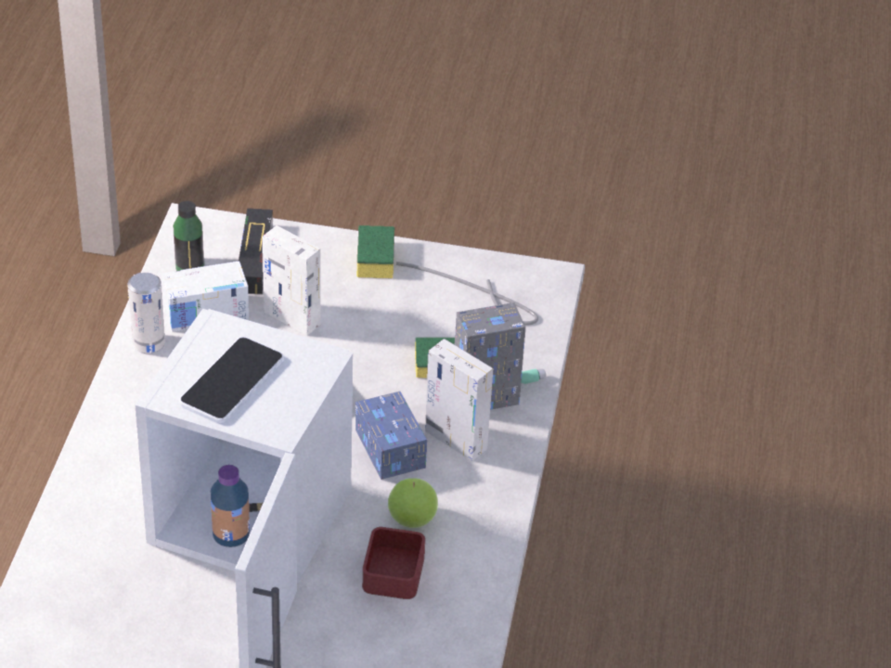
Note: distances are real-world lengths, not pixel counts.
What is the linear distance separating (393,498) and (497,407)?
30.4cm

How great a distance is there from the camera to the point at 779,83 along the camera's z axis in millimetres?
5311

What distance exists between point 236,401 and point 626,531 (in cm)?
139.7

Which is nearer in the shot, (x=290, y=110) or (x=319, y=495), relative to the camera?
(x=319, y=495)

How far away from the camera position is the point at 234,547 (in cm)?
315.1

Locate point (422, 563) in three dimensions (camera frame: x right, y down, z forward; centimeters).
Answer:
(-3.3, 33.6, 315.0)

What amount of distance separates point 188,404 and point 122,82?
238.5 cm

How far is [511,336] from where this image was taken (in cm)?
330.9

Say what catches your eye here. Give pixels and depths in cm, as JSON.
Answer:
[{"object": "plug", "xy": [533, 376], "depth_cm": 344.3}]

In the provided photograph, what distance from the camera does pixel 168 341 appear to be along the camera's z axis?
3.495 metres

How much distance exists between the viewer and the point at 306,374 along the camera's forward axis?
3.038 metres

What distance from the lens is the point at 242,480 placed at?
325.2 cm

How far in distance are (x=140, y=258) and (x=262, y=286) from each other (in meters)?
1.216

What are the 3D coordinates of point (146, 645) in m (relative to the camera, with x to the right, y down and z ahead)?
(-0.422, 0.439, 3.031)

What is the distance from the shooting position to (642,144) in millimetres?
5106

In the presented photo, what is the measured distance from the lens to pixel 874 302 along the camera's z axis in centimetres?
471.5

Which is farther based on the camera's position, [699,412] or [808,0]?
[808,0]
